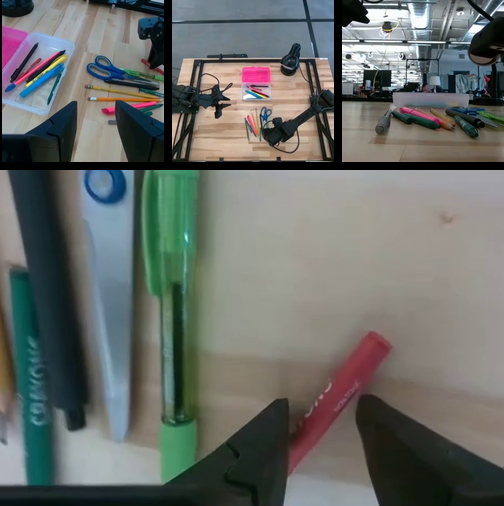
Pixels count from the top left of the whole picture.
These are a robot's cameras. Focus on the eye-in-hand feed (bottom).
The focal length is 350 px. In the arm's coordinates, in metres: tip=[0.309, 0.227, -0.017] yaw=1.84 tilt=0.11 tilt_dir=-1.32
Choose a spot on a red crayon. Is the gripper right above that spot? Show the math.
Red crayon: at (343, 390)
Going straight down, the gripper lands at: (328, 412)
Gap right in the image: about 0.003 m
Gap up in the image: about 0.013 m
Image right, in the arm's axes = (cos(yaw), sin(yaw)) = (cos(1.84), sin(1.84)) = (-0.266, 0.964)
Image up, in the arm's axes = (-sin(yaw), cos(yaw)) = (-0.964, -0.266)
Move = gap right * image right + gap up * image up = 0.003 * (-0.266, 0.964) + 0.013 * (-0.964, -0.266) = (-0.013, -0.001) m
Goal = tip + move = (0.309, 0.227) + (-0.013, -0.001) = (0.296, 0.226) m
Length of the move = sqrt((-0.013)^2 + (-0.001)^2) = 0.013 m
Lined up (within 0.02 m)? 0.013 < 0.02, so yes
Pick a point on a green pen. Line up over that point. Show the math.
Green pen: at (172, 295)
Going straight down, the gripper lands at: (328, 412)
Gap right in the image: about -0.043 m
Gap up in the image: about 0.036 m
Image right, in the arm's axes = (cos(yaw), sin(yaw)) = (cos(1.84), sin(1.84)) = (-0.266, 0.964)
Image up, in the arm's axes = (-sin(yaw), cos(yaw)) = (-0.964, -0.266)
Move = gap right * image right + gap up * image up = -0.043 * (-0.266, 0.964) + 0.036 * (-0.964, -0.266) = (-0.023, -0.051) m
Goal = tip + move = (0.309, 0.227) + (-0.023, -0.051) = (0.286, 0.176) m
Length of the move = sqrt((-0.023)^2 + (-0.051)^2) = 0.056 m
Lined up already (within 0.02 m)? 0.056 >= 0.02, so no
